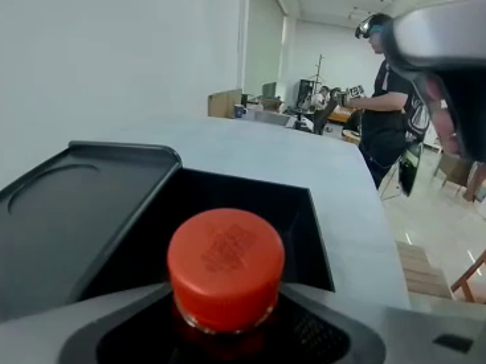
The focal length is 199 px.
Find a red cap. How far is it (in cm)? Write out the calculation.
Pixel: (226, 269)
Endpoints: (168, 270), (284, 270)
Apparent span = 284 - 168 = 116 px
Physical span ≈ 4.4 cm
Distance = focal length · physical span / apparent span = 199 · 4.4 / 116 = 7.5 cm
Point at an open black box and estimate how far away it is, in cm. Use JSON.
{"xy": [250, 204], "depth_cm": 18.8}
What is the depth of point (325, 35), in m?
3.600
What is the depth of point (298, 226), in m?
0.176
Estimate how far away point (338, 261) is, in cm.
17.5
